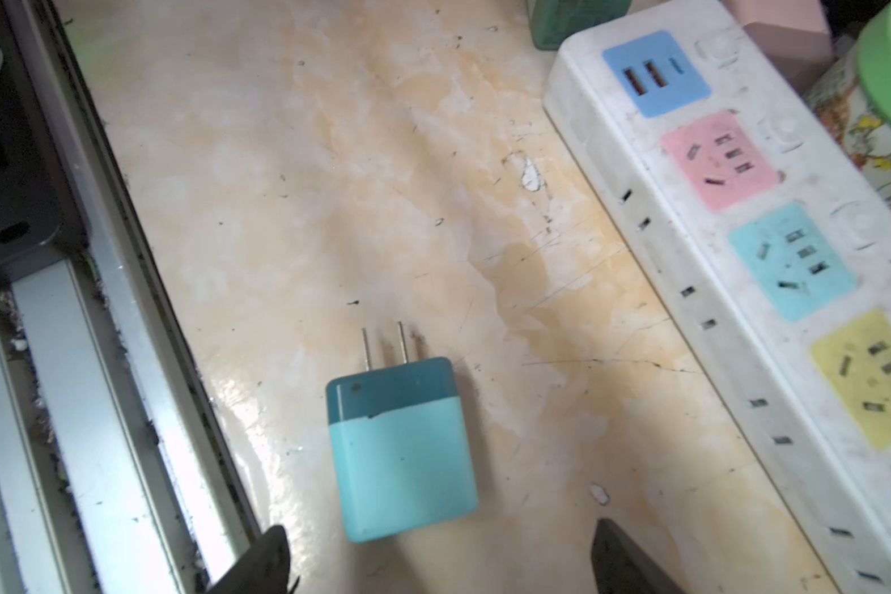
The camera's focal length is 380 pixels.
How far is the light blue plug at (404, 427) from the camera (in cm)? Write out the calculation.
Actual size ≈ 4.2 cm
Endpoints: (331, 442), (464, 416)
Size in the image = √((464 − 331)² + (442 − 416)²) = 136 px
Distance from the camera = focal length × actual size / size in the image = 380 × 4.2 / 136 = 11.7 cm
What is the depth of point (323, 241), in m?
0.16
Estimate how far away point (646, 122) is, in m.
0.14
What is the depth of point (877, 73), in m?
0.14
